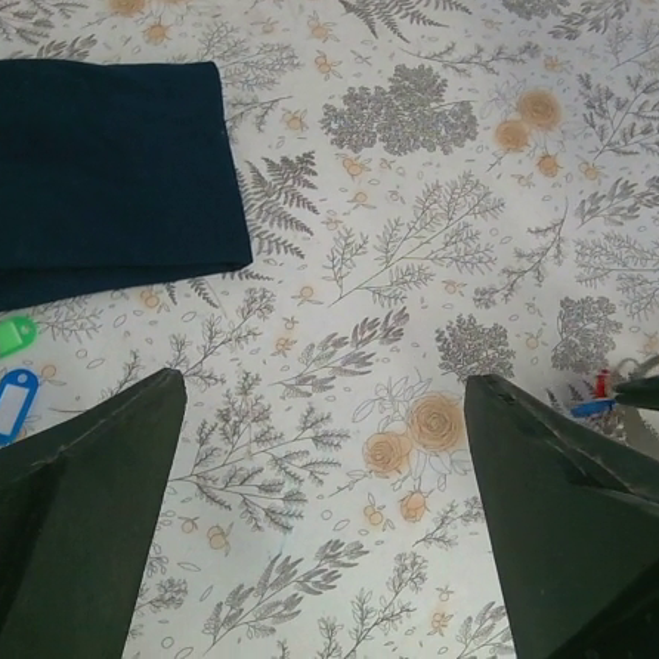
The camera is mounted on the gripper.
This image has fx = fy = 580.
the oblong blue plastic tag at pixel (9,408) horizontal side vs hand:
left
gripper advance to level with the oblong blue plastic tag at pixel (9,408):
9.8 centimetres
